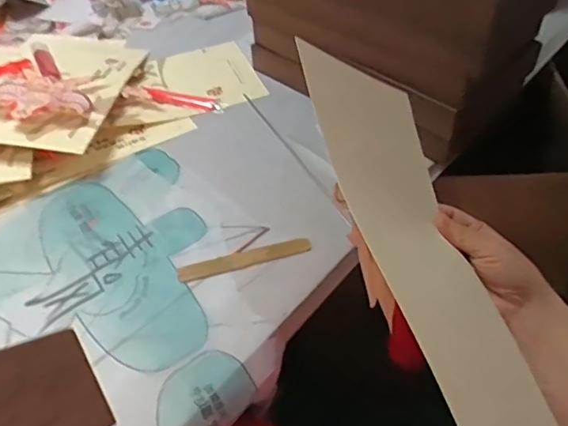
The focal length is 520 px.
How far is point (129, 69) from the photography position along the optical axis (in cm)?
82.0

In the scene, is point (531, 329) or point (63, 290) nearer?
point (531, 329)

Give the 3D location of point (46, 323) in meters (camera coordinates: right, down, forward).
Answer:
(-0.241, 0.112, 0.536)

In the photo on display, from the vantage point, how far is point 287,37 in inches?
28.97

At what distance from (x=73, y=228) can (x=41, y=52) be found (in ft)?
1.197

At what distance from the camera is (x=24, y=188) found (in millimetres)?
664

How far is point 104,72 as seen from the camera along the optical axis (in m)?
0.793

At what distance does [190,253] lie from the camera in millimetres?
586

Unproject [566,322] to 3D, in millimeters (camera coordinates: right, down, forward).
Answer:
(228, 88, 421)

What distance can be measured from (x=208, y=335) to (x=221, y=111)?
36.0cm

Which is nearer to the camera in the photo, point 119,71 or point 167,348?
point 167,348

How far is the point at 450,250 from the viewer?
0.437 meters

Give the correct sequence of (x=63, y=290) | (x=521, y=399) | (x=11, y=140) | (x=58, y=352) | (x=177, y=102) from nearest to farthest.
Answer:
(x=58, y=352)
(x=521, y=399)
(x=63, y=290)
(x=11, y=140)
(x=177, y=102)

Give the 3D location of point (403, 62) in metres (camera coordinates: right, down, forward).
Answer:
(0.146, -0.185, 0.634)

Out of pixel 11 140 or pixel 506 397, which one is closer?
pixel 506 397

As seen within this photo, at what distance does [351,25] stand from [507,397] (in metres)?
0.458

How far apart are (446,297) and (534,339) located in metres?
0.075

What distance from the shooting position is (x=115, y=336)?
0.521 meters

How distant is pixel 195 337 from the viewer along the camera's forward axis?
514 millimetres

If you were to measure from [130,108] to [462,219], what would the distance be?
0.509 meters

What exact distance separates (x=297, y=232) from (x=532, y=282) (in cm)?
25.3

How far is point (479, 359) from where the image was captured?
43.1cm

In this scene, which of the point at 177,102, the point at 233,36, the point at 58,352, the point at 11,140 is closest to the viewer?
the point at 58,352
